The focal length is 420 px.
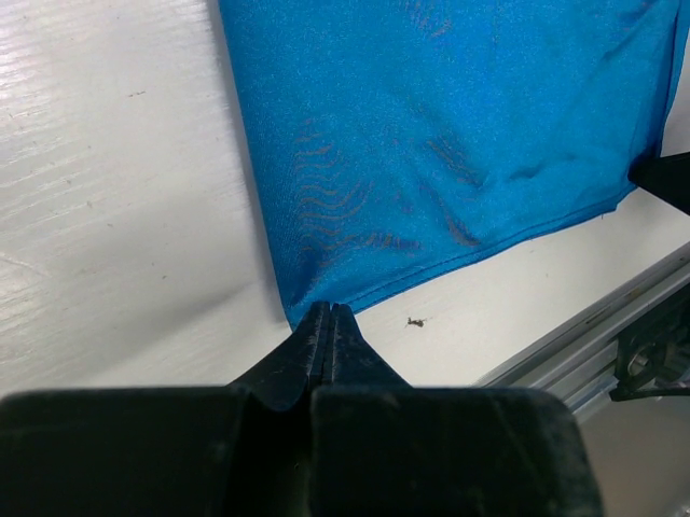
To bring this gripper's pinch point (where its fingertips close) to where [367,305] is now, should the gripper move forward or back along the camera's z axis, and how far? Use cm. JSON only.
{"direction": "forward", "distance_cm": 5.2}

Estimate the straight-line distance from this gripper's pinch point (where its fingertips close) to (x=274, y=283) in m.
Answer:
0.037

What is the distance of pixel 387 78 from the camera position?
0.536 feet

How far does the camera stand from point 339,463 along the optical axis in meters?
0.031

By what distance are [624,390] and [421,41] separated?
0.358m

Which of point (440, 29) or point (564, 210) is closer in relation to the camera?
point (440, 29)

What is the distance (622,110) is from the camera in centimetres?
23.5

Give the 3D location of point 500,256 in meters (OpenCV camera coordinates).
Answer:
(0.086, -0.004, 0.236)

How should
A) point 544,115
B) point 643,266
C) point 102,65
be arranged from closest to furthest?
point 102,65, point 544,115, point 643,266

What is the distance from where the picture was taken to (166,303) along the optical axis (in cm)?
15.7

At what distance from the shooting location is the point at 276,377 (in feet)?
0.270

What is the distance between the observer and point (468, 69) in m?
0.179

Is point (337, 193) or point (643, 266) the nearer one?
point (337, 193)

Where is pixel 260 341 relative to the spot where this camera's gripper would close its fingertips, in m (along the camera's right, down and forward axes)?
(-0.032, 0.017, 0.034)

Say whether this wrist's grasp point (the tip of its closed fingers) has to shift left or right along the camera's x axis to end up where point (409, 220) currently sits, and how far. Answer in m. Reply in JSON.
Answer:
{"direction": "right", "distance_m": 0.034}

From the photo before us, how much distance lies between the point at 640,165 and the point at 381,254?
0.184m

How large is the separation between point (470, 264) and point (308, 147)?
0.364 ft

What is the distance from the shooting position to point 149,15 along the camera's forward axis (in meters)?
0.122

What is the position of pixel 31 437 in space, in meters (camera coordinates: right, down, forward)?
(-0.024, 0.013, 0.032)

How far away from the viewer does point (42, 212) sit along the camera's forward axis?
12.8 centimetres

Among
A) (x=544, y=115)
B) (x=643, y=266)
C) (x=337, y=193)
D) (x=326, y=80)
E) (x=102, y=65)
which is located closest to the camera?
(x=102, y=65)

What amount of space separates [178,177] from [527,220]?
0.594 ft

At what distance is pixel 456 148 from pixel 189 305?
0.439 feet

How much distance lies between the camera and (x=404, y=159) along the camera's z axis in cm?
18.2

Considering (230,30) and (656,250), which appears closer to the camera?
(230,30)

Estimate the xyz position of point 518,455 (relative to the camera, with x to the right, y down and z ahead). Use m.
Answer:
(0.013, 0.014, 0.031)
